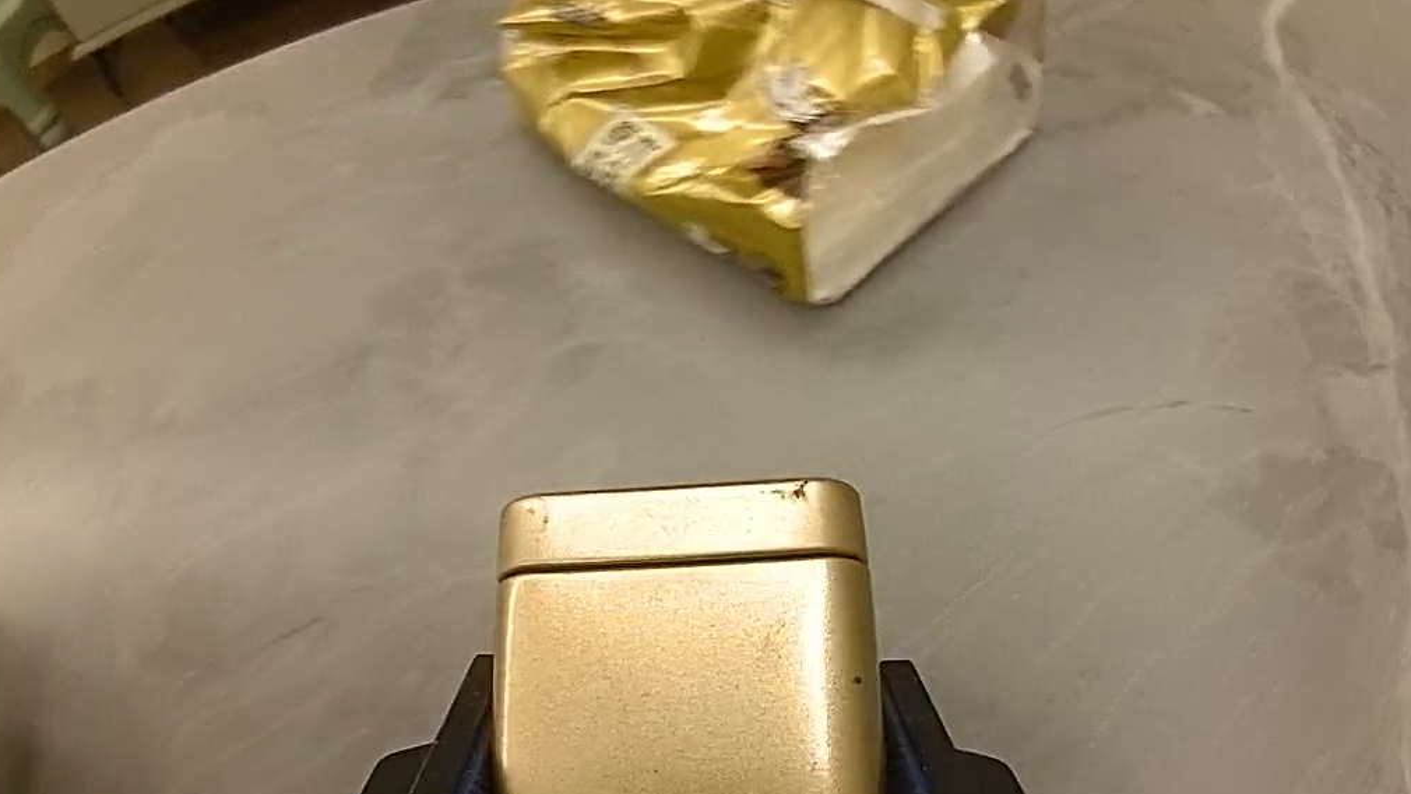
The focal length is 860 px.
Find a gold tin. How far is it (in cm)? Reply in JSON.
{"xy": [685, 642], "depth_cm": 9.7}
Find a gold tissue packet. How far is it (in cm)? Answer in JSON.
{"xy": [794, 80], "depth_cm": 18.6}
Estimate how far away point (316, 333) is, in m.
0.242
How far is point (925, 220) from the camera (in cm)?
20.2
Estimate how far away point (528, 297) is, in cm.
22.7
